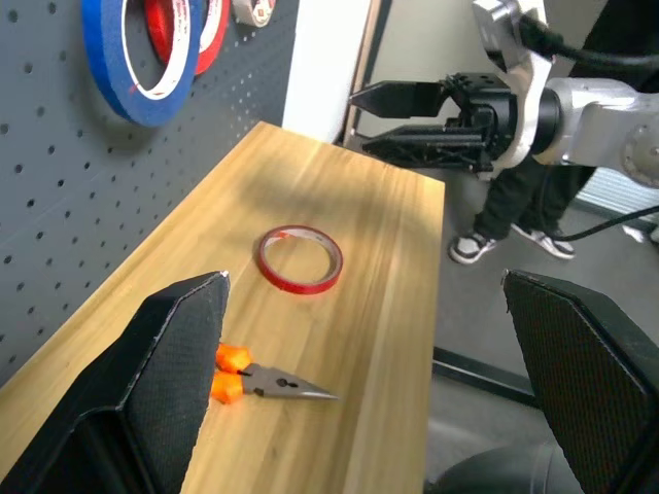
Work out how far the spot at [587, 399] is from the camera's viewpoint. [centimeters]
7.0
Looking at this photo, what's the depth of the spot at [176, 159] in centimeters?
38.8
Please report the distance between the lens and the spot at [390, 183]. [centimeters]
53.8
How far is the spot at [432, 109] away from the spot at [390, 448] in centimeters?
27.7
